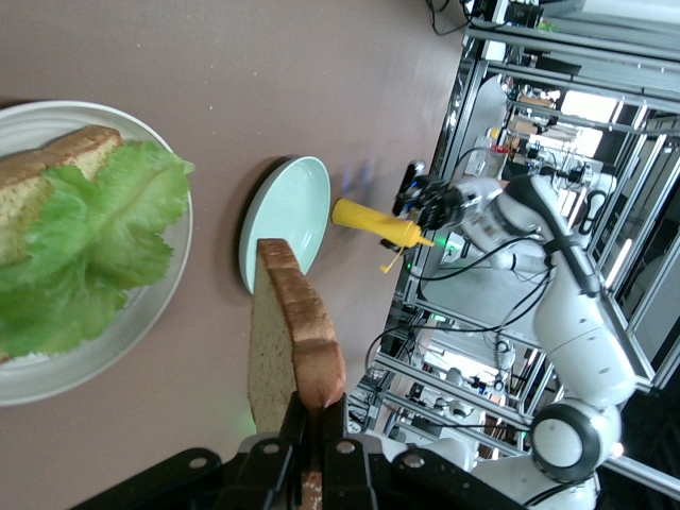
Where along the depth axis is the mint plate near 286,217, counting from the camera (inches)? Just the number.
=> 22.0
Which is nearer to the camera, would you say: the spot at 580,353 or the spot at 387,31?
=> spot at 580,353
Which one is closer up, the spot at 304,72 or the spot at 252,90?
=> spot at 252,90
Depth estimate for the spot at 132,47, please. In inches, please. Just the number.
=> 11.2
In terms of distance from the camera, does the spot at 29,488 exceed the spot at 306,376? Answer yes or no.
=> yes
